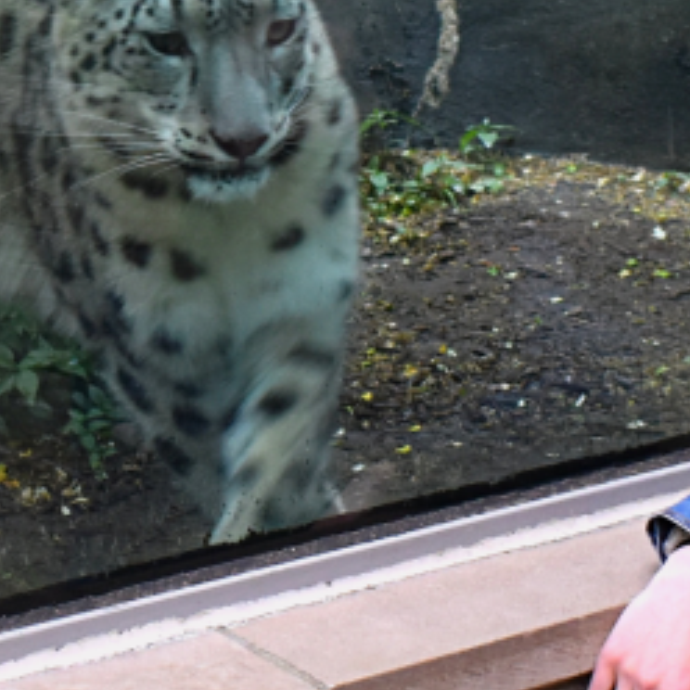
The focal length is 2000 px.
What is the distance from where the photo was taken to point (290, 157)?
2240mm

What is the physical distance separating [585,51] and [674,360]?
0.45 meters

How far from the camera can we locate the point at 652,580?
218 centimetres

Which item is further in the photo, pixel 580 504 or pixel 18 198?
pixel 580 504

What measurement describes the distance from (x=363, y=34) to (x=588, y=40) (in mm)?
356

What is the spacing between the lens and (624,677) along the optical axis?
6.90 feet

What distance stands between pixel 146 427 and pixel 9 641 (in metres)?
0.28

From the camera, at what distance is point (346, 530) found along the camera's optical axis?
2420mm

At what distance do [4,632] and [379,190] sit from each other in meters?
0.65

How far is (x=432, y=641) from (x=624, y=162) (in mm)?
722

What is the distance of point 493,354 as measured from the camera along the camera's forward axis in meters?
2.48

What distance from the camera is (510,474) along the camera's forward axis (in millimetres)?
2528

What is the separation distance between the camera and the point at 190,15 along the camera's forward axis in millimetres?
2157

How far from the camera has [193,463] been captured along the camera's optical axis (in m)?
2.29

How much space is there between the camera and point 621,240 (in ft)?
8.40

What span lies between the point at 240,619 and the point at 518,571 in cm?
33

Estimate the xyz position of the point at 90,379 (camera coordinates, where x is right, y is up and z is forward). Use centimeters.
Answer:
(-28, -4, 222)

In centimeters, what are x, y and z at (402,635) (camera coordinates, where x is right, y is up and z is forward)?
(6, -31, 214)

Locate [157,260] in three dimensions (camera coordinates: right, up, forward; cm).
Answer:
(-21, 9, 224)
